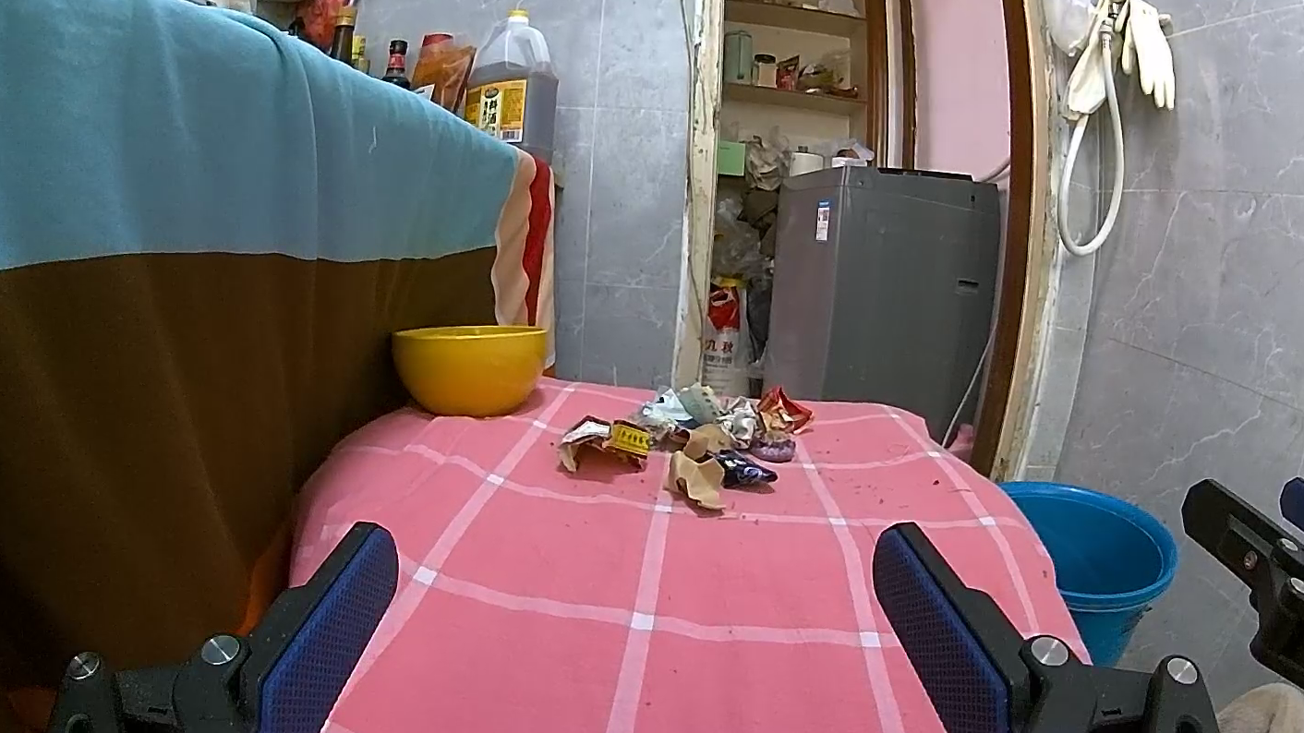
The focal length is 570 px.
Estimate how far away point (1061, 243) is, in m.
0.816
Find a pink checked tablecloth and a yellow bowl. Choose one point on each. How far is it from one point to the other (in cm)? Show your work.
Pink checked tablecloth: pixel (627, 667), depth ≈ 19.5 cm
Yellow bowl: pixel (470, 369), depth ≈ 40.1 cm
Offset across the image ≈ 16.1 cm
Depth offset = 40.1 − 19.5 = 20.6 cm
Distance = √(offset across the image² + depth offset²) = √(16.1² + 20.6²) = 26.1 cm
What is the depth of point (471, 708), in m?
0.169
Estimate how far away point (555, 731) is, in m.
0.164
